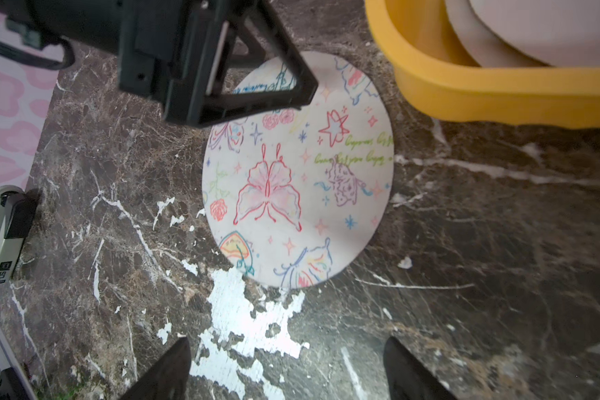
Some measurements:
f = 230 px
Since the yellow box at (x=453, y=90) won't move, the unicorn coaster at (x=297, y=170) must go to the right in the image to meet it.
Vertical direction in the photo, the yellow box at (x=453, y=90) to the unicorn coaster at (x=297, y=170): down.
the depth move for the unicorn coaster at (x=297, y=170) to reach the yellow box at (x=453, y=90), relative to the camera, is closer
